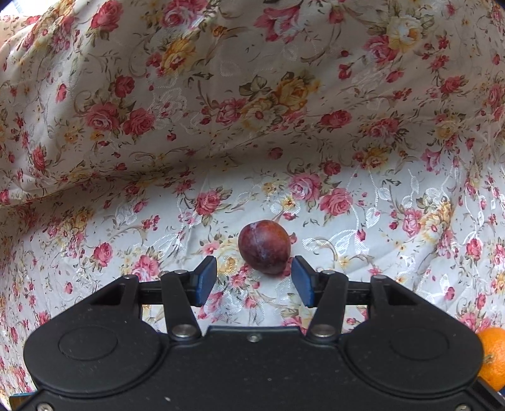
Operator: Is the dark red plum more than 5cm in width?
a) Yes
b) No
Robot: b)
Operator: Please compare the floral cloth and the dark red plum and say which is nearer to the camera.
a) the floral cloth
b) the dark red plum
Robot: b)
